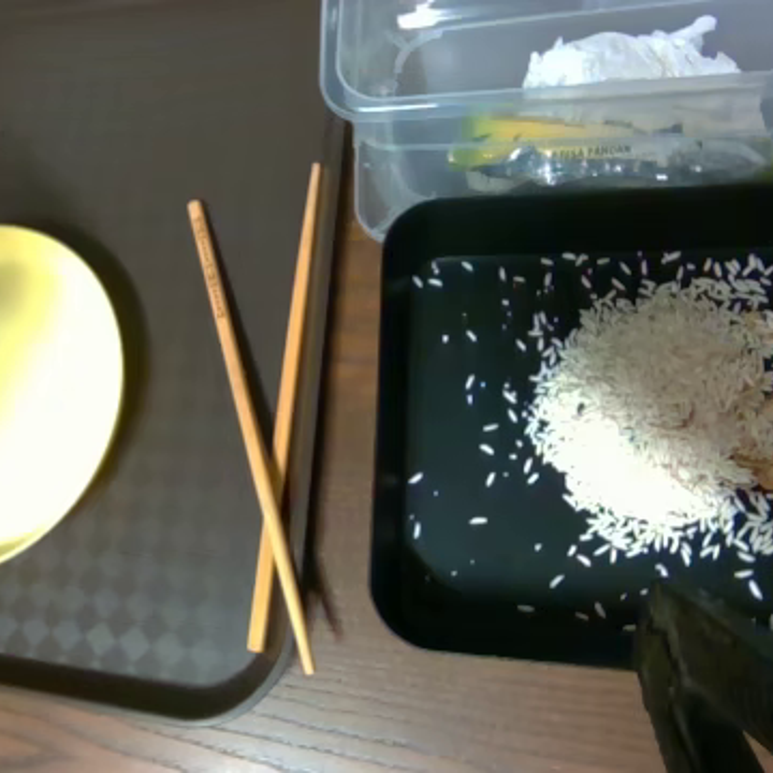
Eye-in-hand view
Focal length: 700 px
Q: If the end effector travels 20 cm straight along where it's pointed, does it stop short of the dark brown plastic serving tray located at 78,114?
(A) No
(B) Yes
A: (B)
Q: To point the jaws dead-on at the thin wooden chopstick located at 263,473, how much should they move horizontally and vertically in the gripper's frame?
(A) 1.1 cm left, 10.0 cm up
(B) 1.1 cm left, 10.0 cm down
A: (B)
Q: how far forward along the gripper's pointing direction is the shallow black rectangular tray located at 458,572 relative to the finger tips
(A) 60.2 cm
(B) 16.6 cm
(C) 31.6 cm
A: (B)
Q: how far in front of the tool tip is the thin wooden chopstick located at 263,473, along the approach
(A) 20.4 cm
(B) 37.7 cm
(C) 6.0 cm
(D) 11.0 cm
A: (A)
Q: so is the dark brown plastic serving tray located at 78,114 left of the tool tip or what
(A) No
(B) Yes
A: (B)
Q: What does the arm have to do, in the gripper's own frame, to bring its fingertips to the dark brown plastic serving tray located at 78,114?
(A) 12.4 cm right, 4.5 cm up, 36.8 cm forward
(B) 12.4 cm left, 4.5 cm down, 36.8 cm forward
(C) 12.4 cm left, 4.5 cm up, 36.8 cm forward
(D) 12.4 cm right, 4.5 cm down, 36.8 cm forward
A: (C)
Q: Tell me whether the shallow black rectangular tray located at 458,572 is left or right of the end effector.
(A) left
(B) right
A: (B)
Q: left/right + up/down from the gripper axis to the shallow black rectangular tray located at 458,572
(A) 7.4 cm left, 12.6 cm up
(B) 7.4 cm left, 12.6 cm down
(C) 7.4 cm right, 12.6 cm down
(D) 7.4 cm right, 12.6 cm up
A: (C)
